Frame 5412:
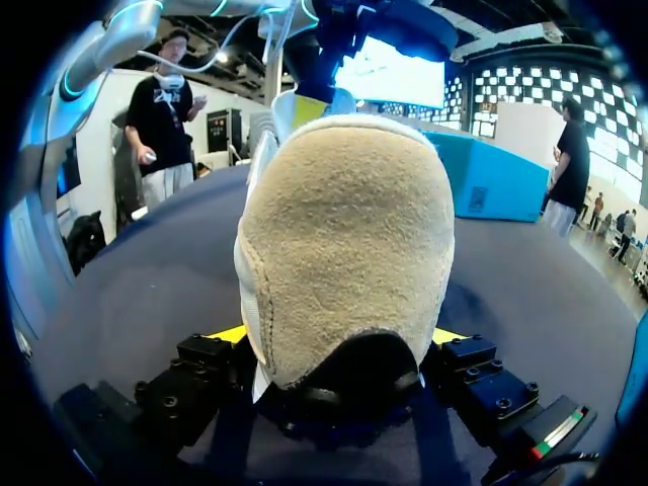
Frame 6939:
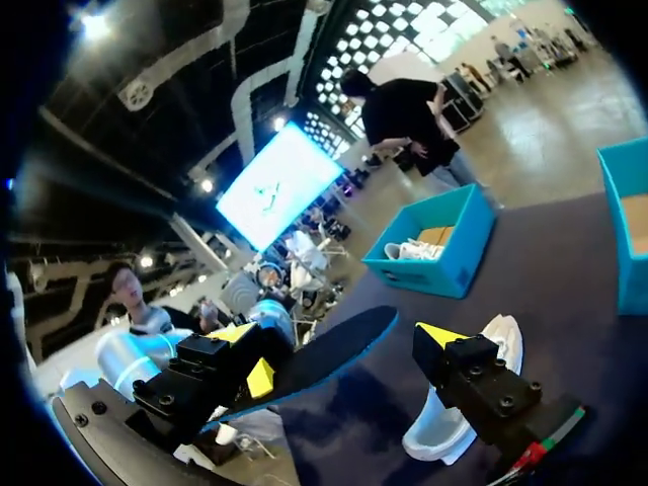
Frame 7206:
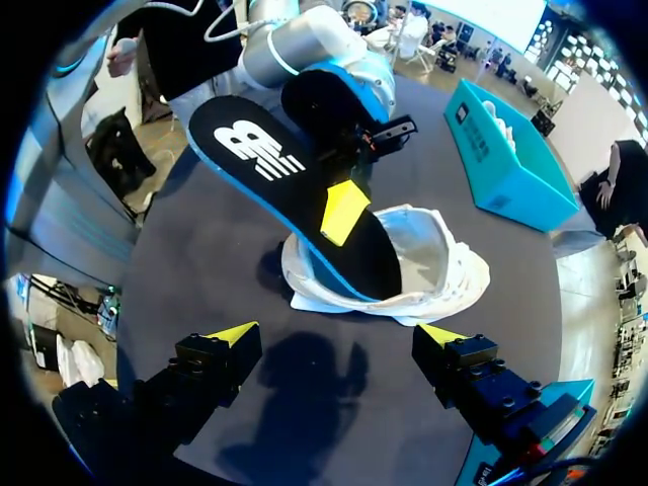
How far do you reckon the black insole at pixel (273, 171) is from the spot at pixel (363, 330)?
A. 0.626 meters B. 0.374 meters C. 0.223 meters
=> C
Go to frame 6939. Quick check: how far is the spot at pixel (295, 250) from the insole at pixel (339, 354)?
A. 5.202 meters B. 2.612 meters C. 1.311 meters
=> B
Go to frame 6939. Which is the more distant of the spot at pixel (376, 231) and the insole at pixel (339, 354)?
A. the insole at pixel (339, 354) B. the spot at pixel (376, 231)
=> B
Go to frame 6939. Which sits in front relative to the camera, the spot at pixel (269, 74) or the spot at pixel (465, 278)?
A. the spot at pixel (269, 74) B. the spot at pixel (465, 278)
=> B
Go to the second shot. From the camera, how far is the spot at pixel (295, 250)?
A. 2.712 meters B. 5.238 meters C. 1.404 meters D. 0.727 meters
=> A
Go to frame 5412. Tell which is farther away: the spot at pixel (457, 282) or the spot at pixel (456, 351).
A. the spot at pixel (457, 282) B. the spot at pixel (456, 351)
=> A
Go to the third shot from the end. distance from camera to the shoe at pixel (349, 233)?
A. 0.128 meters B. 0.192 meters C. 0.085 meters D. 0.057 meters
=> D
